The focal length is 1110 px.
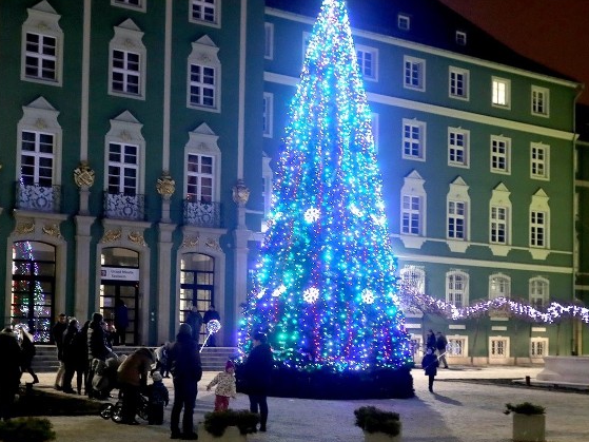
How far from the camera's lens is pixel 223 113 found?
43.4 m

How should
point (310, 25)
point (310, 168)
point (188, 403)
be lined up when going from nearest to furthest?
point (188, 403)
point (310, 168)
point (310, 25)

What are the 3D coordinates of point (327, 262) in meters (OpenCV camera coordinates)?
(0.82, 1.03, 27.77)

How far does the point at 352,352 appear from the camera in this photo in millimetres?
27860

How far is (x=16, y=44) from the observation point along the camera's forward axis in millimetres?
38530

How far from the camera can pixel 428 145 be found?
175 feet

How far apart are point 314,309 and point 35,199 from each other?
1471cm

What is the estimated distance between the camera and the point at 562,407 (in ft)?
91.2

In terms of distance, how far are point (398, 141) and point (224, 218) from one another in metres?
12.3

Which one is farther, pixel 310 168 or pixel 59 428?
pixel 310 168

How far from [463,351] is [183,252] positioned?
58.8 feet

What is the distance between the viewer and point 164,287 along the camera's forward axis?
1614 inches

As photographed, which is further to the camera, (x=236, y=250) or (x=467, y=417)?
(x=236, y=250)

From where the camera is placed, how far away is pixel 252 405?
67.5 feet

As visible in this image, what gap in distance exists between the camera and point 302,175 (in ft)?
94.2

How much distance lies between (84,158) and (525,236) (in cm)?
2611

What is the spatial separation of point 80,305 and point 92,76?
8293mm

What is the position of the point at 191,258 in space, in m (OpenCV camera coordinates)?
(-3.91, 1.44, 42.26)

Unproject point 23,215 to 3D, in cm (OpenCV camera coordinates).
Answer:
(-920, -18, 3801)

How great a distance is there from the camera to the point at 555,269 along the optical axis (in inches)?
2287

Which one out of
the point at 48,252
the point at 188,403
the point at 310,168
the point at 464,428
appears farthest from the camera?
the point at 48,252

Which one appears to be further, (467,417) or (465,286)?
(465,286)

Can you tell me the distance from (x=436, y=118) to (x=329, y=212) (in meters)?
26.5
